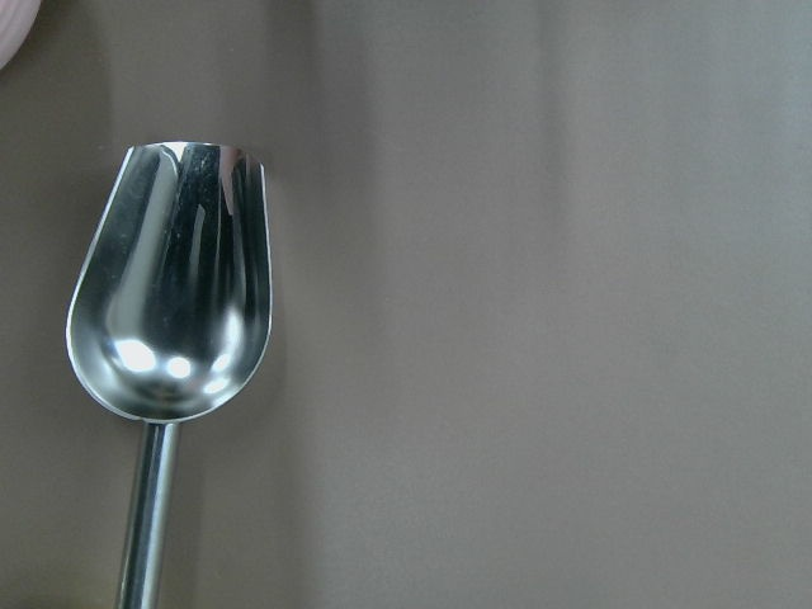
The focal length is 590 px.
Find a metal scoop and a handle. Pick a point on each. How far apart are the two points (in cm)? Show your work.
Metal scoop: at (168, 330), depth ≈ 28.8 cm
Handle: at (159, 440), depth ≈ 29.1 cm
Gap across the image ≈ 5.5 cm
Depth gap = 29.1 − 28.8 = 0.3 cm
Straight-line distance = √(gap across the image² + depth gap²) = √(5.5² + 0.3²) = 5.5 cm
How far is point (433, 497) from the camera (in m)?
0.332
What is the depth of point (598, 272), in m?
0.330
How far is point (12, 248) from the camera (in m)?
0.320
